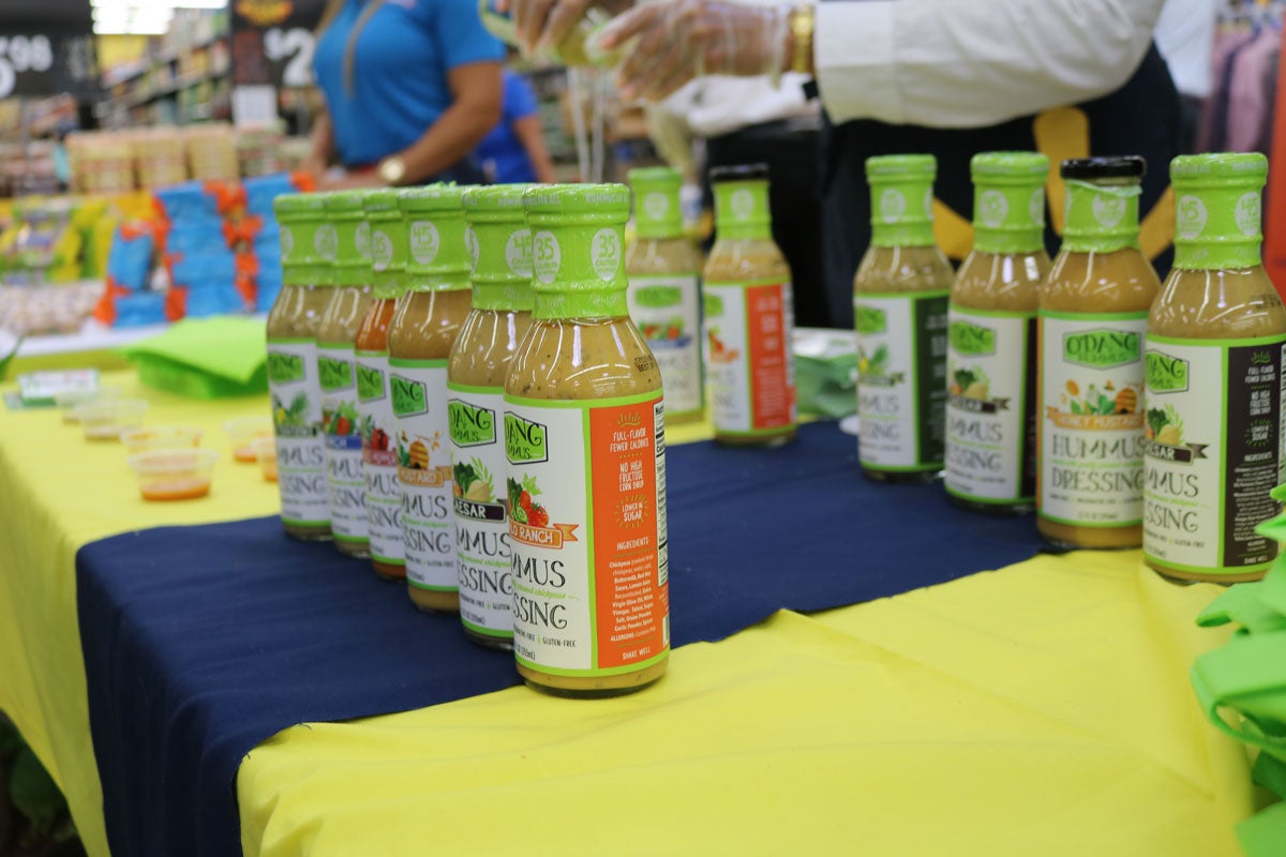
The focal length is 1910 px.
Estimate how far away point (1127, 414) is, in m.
1.00
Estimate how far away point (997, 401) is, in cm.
109.2
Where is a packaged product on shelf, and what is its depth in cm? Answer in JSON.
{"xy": [585, 459], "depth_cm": 85.5}
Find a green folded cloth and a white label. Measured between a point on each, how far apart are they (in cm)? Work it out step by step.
Green folded cloth: pixel (205, 358), depth ≈ 163.8 cm
White label: pixel (480, 508), depth ≈ 91.4 cm
Offset in the image plane ≈ 31.3 cm
Depth offset = 163.8 − 91.4 = 72.4 cm
Straight-line distance = √(offset in the image plane² + depth offset²) = √(31.3² + 72.4²) = 78.9 cm
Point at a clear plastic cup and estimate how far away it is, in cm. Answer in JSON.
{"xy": [174, 472], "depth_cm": 124.9}
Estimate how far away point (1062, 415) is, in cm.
102.2
